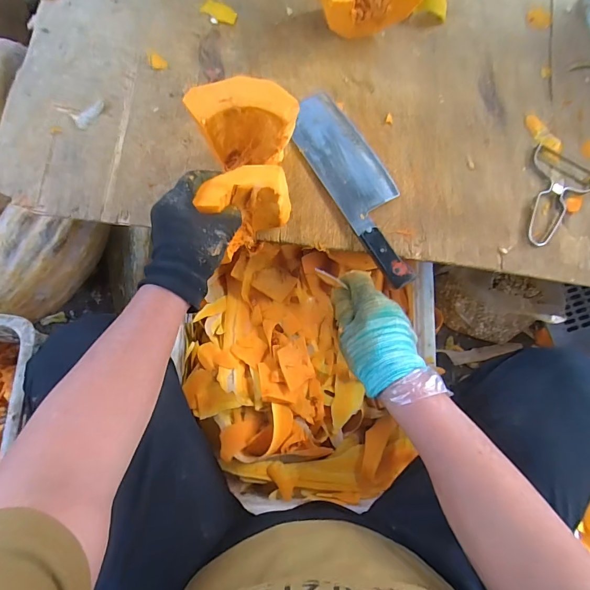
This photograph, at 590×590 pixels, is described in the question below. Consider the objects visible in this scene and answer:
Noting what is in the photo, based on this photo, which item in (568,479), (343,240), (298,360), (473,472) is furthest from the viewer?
(298,360)

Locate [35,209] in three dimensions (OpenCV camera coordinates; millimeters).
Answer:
(-309, -102, 461)

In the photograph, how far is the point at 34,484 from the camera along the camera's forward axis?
0.743ft

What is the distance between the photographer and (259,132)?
421mm

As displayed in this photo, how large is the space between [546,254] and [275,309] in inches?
14.29

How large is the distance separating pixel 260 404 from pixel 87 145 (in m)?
0.392

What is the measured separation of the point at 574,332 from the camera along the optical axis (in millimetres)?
802

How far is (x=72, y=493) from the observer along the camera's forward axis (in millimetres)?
237

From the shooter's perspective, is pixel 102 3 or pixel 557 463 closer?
pixel 557 463

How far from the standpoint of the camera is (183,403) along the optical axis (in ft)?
1.317

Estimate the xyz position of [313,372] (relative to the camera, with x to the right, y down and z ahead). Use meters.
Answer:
(0.025, 0.109, 0.541)

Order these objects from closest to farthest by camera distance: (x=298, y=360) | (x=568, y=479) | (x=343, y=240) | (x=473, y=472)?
1. (x=473, y=472)
2. (x=568, y=479)
3. (x=343, y=240)
4. (x=298, y=360)

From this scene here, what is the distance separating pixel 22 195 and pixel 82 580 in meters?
0.431

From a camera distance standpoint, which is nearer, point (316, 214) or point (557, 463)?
point (557, 463)

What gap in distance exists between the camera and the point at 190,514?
339 millimetres

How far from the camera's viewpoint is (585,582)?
0.801 feet

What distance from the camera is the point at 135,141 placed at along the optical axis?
1.565 feet

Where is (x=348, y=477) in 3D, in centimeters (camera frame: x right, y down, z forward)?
(7.1, 24.2, 51.2)

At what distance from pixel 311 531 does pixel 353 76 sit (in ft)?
1.717

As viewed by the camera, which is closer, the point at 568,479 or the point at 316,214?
the point at 568,479

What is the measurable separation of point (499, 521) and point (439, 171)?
1.280 ft

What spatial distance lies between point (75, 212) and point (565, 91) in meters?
0.654

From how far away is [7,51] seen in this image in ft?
1.726
